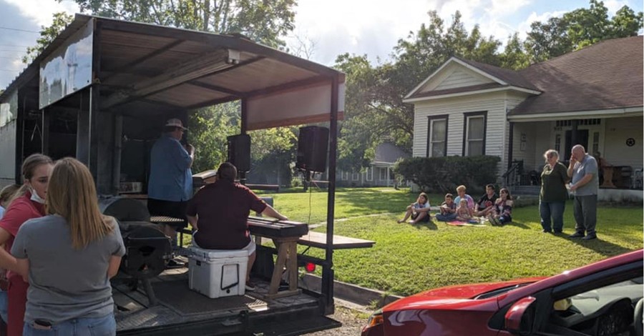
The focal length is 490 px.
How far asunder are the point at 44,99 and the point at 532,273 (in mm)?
6870

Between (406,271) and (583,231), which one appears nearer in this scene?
(406,271)

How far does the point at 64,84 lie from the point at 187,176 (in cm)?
183

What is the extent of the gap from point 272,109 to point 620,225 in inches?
307

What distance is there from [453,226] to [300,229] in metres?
6.80

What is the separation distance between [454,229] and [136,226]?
792cm

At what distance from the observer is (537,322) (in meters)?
2.63

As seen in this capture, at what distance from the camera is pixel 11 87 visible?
807cm

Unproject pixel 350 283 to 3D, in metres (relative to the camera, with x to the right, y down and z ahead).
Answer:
(0.42, 1.73, 7.36)

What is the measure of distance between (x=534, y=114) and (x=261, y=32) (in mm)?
19114

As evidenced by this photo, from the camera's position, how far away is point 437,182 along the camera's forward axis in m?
18.7

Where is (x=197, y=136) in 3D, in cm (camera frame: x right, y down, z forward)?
(-362, -91, 1434)

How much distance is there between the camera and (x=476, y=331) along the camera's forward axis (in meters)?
2.84

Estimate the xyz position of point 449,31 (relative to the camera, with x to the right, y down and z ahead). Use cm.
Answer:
(767, -827, 2972)

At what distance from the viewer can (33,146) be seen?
27.6ft

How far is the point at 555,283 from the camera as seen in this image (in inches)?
106

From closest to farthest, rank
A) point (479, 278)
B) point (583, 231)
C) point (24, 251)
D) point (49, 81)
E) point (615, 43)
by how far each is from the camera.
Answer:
point (24, 251), point (49, 81), point (479, 278), point (583, 231), point (615, 43)

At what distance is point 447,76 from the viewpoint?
19.9 metres

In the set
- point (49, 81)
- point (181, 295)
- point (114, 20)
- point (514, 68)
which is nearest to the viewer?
point (114, 20)

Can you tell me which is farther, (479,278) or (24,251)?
(479,278)

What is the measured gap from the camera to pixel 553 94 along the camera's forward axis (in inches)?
701

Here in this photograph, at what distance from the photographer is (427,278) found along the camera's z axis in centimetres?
711

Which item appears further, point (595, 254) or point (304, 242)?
point (595, 254)
